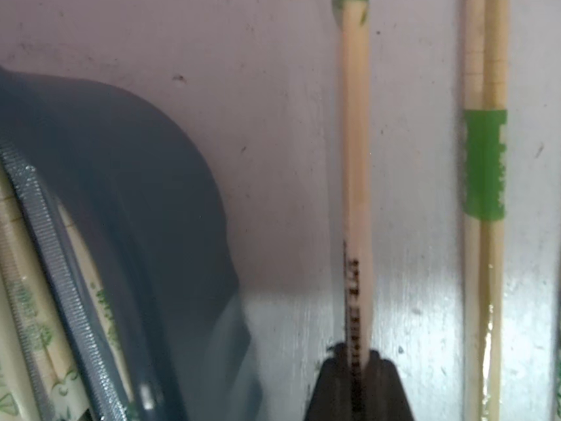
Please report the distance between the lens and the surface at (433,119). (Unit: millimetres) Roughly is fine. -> 110
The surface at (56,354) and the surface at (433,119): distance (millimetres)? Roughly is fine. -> 124
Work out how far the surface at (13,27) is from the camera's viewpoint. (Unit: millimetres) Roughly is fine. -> 132
